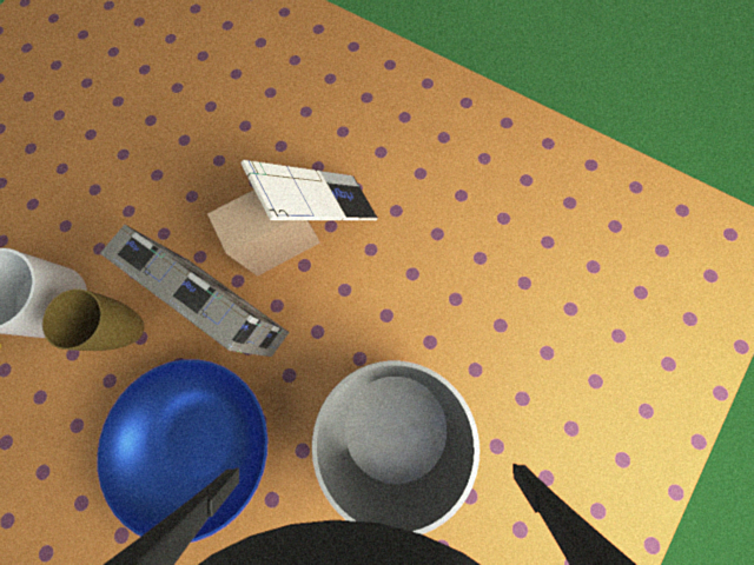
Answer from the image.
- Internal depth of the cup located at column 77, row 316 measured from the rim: 8.2 centimeters
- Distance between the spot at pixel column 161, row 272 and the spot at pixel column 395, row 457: 30.1 centimeters
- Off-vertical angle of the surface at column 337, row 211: 38°
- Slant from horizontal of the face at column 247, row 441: 30°
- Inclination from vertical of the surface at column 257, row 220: 90°
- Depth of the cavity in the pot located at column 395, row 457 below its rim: 11.3 centimeters
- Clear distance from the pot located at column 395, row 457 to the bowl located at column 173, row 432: 6.4 centimeters
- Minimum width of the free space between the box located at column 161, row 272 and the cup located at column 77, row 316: 4.2 centimeters
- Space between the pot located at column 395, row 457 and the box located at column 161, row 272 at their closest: 9.2 centimeters
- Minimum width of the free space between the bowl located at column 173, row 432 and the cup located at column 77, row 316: 4.4 centimeters
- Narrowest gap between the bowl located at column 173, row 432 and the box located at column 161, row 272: 3.0 centimeters
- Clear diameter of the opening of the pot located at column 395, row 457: 13.1 centimeters
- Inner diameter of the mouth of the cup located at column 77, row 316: 5.8 centimeters
